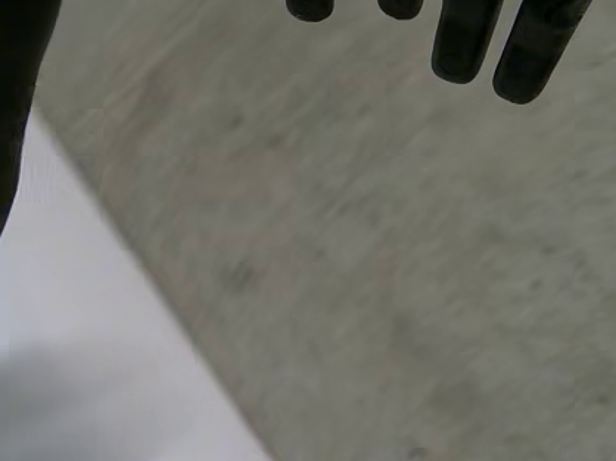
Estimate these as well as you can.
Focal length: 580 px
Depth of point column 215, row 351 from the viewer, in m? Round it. 0.51
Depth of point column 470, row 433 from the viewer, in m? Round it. 0.47
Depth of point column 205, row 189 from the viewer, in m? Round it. 0.51
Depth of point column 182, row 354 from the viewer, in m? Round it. 0.49
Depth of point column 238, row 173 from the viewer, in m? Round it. 0.51
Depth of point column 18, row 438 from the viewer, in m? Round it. 0.30
